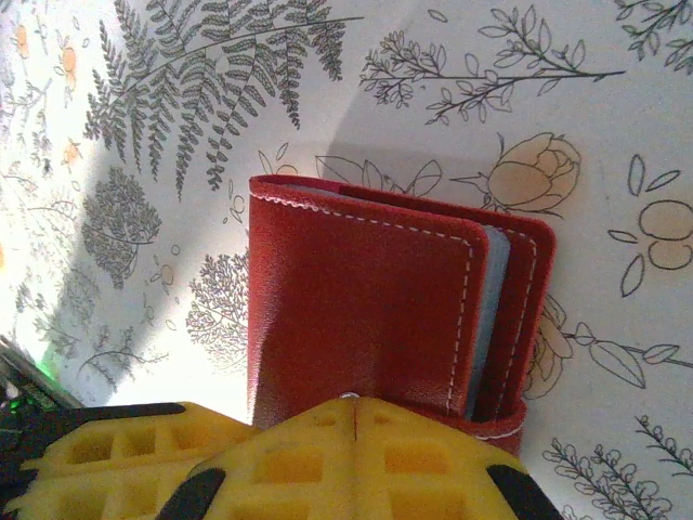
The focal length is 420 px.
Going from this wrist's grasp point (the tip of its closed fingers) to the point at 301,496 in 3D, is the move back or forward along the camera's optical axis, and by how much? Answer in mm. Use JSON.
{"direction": "back", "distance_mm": 35}

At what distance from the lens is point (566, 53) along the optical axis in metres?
0.084

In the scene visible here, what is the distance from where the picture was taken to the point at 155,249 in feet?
0.600

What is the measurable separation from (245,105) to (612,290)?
118mm

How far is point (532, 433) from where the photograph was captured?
100 mm

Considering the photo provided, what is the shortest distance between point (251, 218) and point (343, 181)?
0.028 m

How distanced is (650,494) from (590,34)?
0.094m

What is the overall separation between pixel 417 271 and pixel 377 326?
0.017m

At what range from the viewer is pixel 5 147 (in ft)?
0.882

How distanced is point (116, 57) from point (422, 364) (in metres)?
0.182

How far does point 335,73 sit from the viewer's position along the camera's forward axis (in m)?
0.117

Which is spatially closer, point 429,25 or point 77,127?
point 429,25

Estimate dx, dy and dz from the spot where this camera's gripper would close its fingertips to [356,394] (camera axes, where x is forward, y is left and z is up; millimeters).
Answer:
(8, -1, 3)

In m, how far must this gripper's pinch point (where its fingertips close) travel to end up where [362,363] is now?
0.013

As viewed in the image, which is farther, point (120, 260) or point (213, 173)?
point (120, 260)

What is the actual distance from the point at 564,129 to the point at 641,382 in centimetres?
5.4

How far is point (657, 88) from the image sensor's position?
77 mm

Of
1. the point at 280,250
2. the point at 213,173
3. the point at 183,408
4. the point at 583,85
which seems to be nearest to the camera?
the point at 583,85

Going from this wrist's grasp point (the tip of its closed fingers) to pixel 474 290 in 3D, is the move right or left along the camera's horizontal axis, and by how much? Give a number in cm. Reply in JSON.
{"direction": "right", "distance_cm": 2.3}

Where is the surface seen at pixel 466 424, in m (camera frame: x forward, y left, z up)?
(0.089, -0.025, -0.035)

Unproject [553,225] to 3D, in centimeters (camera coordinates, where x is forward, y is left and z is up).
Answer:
(9.0, -4.4, 0.7)

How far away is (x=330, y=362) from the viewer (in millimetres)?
104

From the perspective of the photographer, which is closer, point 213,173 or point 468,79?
point 468,79

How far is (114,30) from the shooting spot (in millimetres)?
177

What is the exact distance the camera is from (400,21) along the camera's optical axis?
0.104m

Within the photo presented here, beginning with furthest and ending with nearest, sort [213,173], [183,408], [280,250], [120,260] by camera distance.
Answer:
[120,260] → [213,173] → [183,408] → [280,250]

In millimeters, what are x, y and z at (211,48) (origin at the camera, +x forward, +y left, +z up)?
(144, 47, 73)
